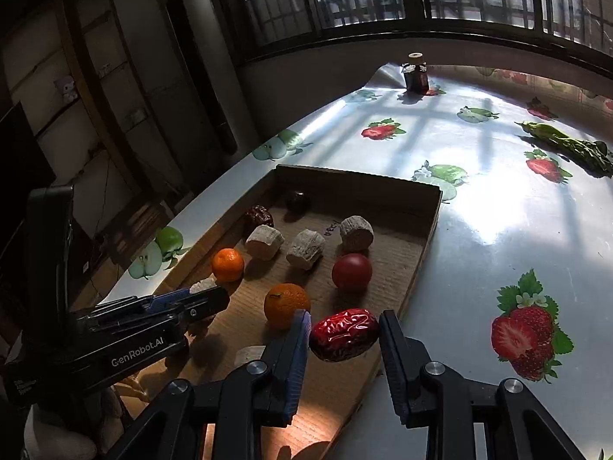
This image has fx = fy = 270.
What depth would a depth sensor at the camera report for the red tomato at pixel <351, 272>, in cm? 19.6 cm.
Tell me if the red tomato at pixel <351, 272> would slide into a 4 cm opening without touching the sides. Yes.
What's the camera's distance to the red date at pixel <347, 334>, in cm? 10.9 cm.
